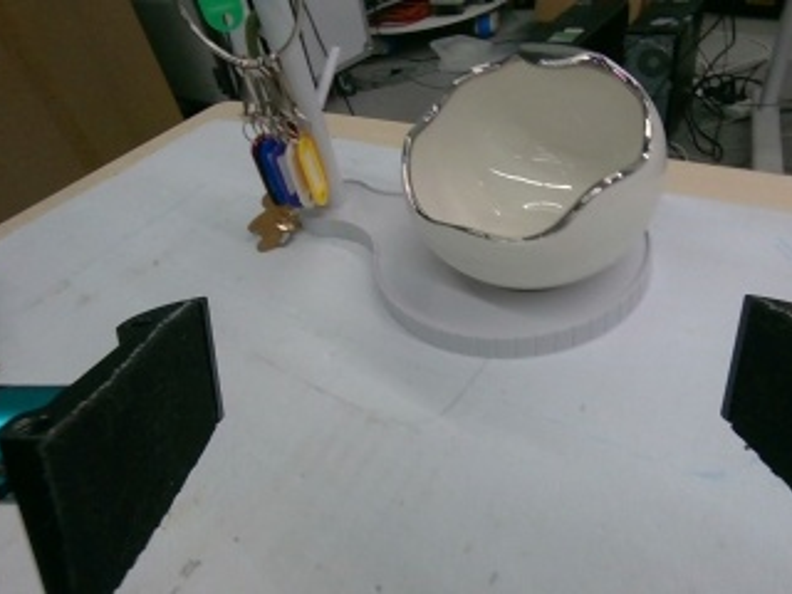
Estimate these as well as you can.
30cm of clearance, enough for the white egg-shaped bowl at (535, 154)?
yes
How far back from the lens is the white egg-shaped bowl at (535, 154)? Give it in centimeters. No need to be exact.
33
